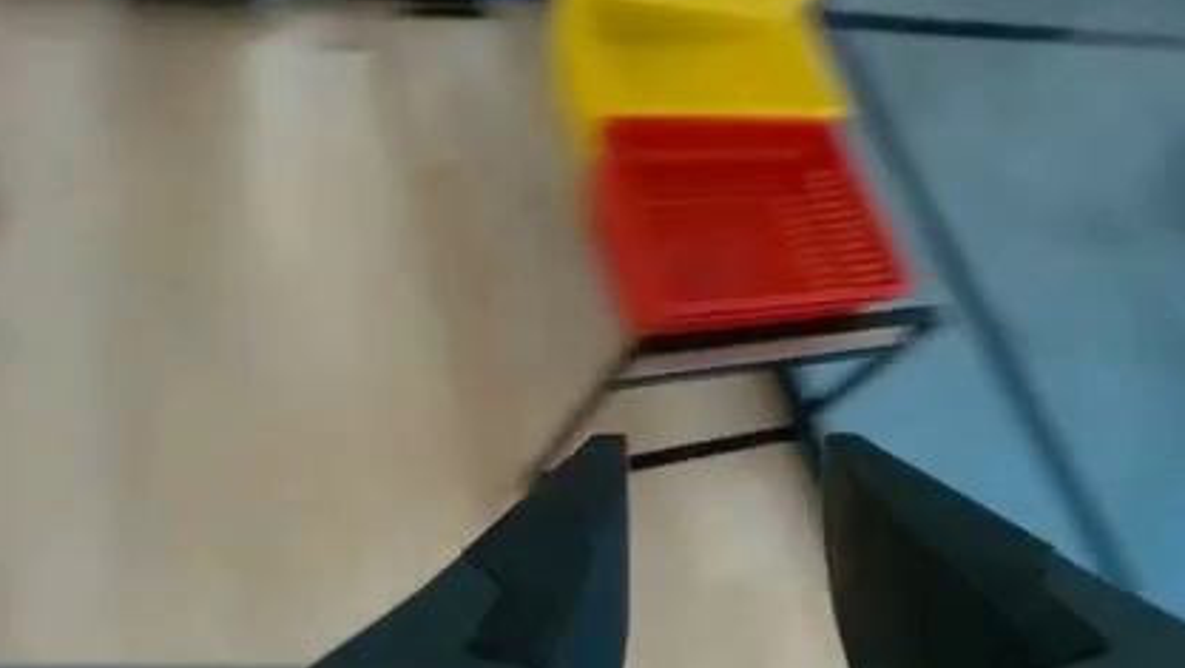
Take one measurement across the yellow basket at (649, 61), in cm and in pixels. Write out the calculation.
Actual size ≈ 16.6 cm
Edges: (555, 77), (814, 42)
Apparent size = √((814 - 555)² + (77 - 42)²) = 261 px
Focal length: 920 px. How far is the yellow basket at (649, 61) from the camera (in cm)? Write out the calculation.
Depth = focal length × actual size / apparent size = 920 × 16.6 / 261 = 58.5 cm
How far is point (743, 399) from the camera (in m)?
0.676
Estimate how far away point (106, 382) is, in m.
0.515
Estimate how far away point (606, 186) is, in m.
0.467
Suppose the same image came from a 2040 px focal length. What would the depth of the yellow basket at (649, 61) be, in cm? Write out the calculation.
Depth = focal length × actual size / apparent size = 2040 × 16.6 / 261 = 129.7 cm
